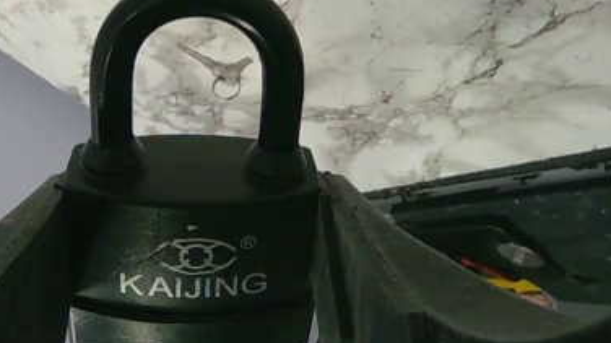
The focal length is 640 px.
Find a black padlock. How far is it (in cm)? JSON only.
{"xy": [192, 225], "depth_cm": 12.9}
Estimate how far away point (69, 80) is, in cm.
62.1
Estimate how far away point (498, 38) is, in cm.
27.1
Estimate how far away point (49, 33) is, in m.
0.536
